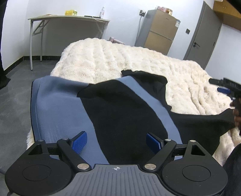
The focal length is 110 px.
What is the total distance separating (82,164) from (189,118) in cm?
33.6

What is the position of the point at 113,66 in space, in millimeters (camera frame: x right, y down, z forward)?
(-11, -164, 432)

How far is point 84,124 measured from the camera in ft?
0.655

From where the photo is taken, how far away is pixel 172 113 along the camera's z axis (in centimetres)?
30.6

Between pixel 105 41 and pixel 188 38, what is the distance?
5.983 feet

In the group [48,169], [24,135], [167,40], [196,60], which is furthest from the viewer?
[196,60]

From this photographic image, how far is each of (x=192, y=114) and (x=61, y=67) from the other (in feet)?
1.648

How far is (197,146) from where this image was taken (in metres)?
0.075

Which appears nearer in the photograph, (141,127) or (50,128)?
(50,128)

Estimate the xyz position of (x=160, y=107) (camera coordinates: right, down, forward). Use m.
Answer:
(0.128, -0.002, 0.313)

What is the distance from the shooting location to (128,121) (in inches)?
9.26

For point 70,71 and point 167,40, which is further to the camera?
point 167,40

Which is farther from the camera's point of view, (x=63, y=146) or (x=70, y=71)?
(x=70, y=71)

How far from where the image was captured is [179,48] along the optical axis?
1.684 m

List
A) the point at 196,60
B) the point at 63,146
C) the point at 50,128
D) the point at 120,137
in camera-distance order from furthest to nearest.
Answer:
1. the point at 196,60
2. the point at 120,137
3. the point at 50,128
4. the point at 63,146

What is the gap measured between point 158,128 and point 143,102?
0.080m

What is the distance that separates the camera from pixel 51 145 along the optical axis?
86 mm

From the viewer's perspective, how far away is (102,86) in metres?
0.270

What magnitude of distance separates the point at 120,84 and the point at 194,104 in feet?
1.121

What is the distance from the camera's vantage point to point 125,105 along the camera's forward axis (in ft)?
0.857

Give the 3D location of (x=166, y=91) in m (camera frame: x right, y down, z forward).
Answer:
(0.194, -0.065, 0.408)

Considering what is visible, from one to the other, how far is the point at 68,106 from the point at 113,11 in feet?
5.587

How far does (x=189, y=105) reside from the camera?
0.378 meters
